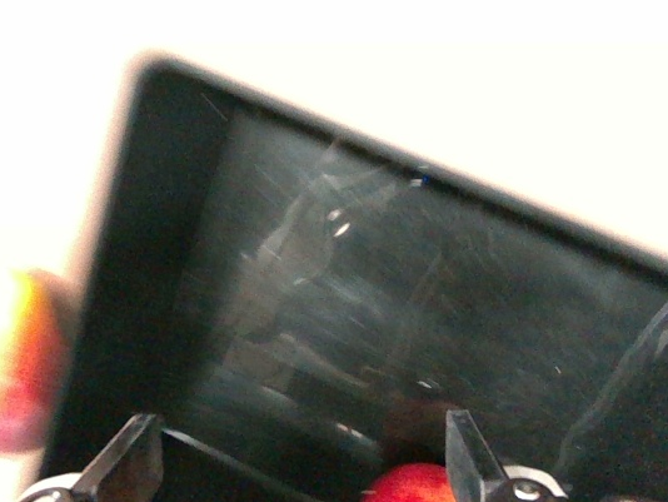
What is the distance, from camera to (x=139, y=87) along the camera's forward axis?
7.39 inches

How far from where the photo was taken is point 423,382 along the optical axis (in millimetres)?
275

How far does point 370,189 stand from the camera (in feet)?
0.83

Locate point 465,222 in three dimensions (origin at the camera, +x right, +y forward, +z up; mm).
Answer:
(67, 247, 15)

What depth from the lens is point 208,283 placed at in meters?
0.29

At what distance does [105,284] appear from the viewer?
0.757 ft

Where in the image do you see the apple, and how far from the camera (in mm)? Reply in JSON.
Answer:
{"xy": [414, 501], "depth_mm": 242}

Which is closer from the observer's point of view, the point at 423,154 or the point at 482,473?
the point at 482,473

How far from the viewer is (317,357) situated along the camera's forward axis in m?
0.28

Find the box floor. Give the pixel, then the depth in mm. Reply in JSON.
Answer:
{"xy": [433, 297], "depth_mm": 261}

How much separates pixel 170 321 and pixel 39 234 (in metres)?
0.10

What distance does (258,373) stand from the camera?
297 mm

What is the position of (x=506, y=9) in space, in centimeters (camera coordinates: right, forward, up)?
(8.0, 22.1, 11.2)

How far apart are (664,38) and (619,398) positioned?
0.583 ft

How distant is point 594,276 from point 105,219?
232 mm

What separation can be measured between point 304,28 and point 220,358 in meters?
0.20

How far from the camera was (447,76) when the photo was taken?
234 mm

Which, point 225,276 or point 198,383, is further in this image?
point 198,383

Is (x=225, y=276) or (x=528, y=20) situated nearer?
(x=528, y=20)
